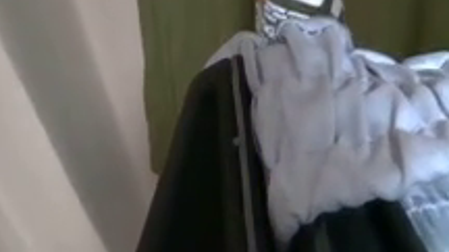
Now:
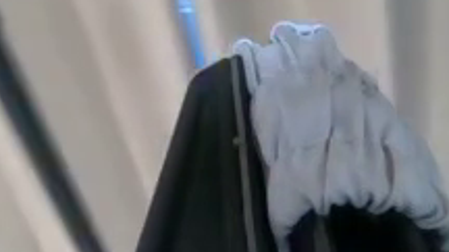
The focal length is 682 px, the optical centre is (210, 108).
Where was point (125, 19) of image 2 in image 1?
out of view
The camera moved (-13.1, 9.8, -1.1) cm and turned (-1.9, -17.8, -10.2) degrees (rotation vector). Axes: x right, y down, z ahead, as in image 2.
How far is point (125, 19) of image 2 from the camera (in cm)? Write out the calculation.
In image 1: out of view, so can't triangulate
Depth ≈ 59.9 cm
